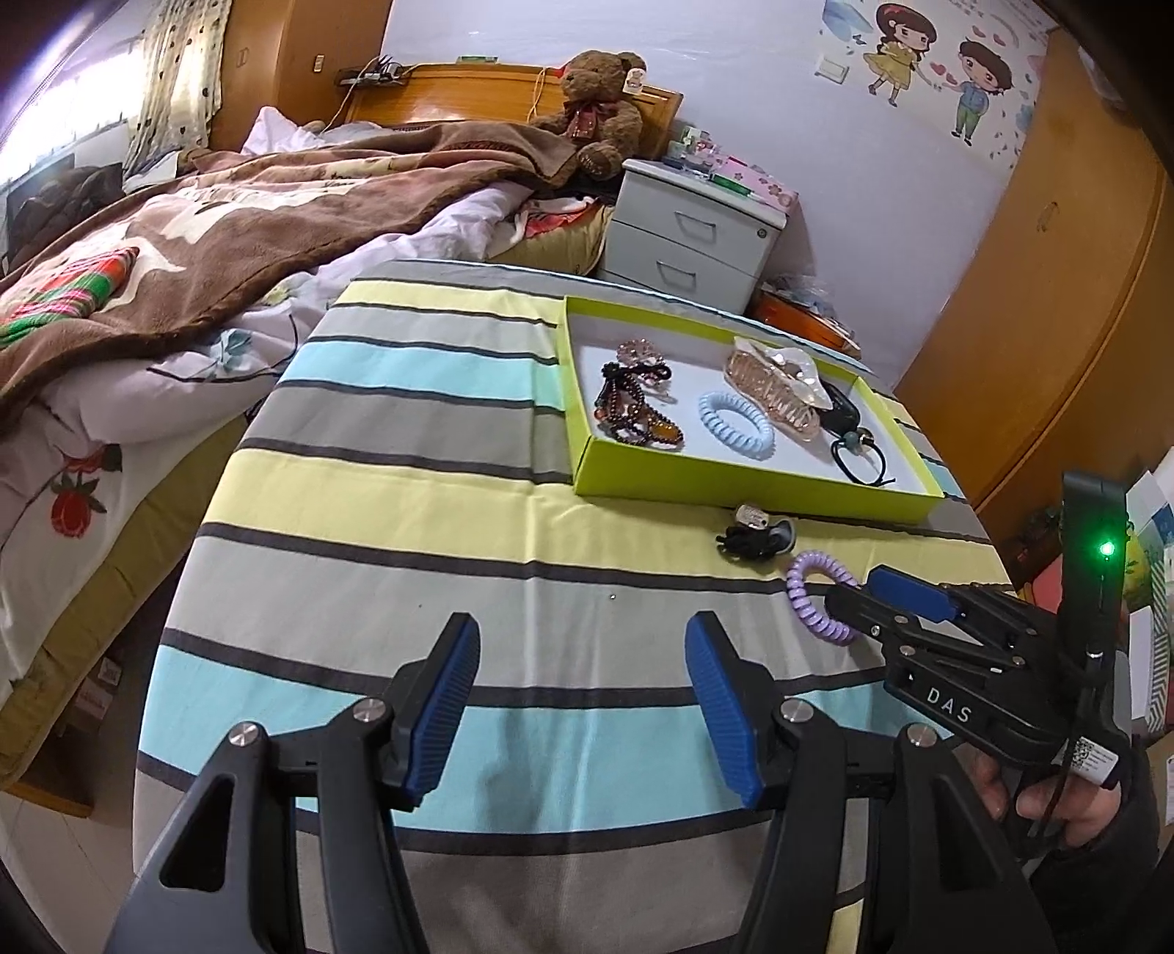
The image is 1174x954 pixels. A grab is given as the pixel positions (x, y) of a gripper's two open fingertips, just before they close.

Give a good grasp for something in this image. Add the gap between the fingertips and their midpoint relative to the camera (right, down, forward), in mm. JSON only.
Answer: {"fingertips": [[690, 389], [777, 470]], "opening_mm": 82, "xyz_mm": [98, -50, 277]}

